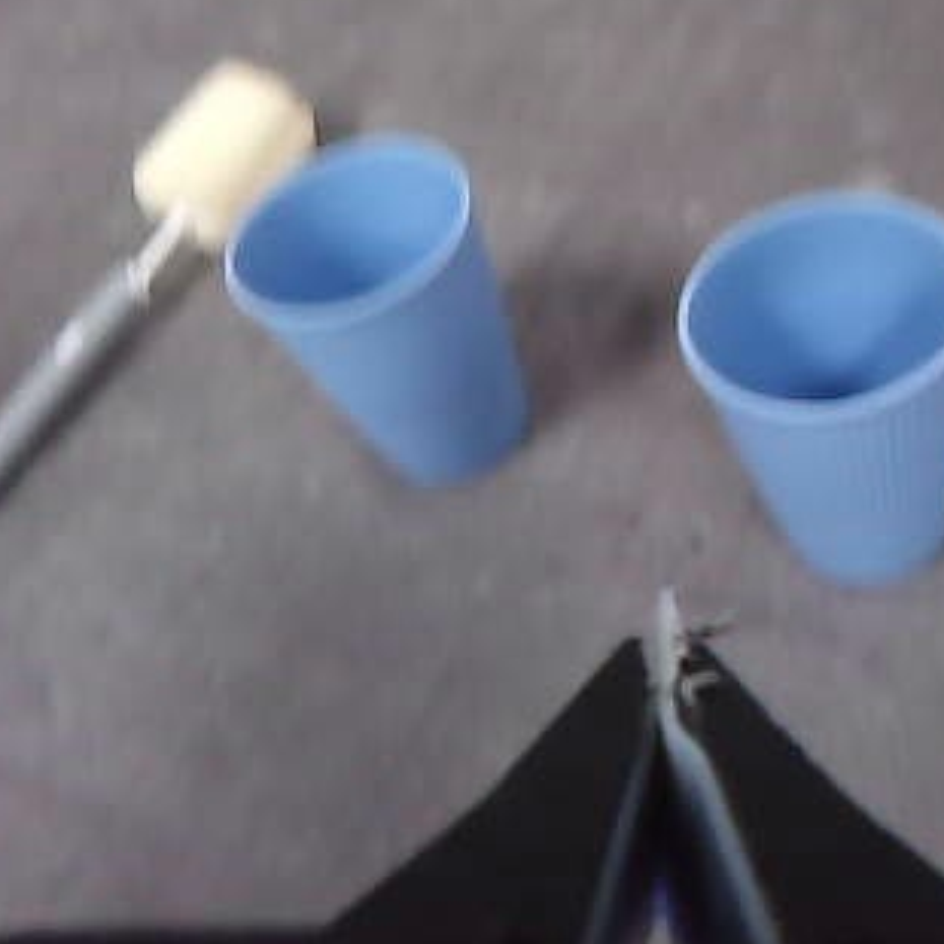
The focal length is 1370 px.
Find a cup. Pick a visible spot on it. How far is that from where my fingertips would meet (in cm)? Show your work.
Where the fingertips would meet: pixel (665, 674), depth: about 13.4 cm
Cup: pixel (829, 309), depth: about 42.4 cm
Ahead = object depth - fingertip depth = 42.4 - 13.4 = 29.0 cm
Right of the fingertips: about 5.1 cm
Down from the fingertips: about -5.7 cm
Distance = sqrt(ahead^2 + right^2 + down^2) = sqrt(29.0^2 + 5.1^2 + (-5.7)^2) = 30.0 cm
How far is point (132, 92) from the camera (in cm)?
71.7
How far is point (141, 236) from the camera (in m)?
0.640
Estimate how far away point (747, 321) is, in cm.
41.6
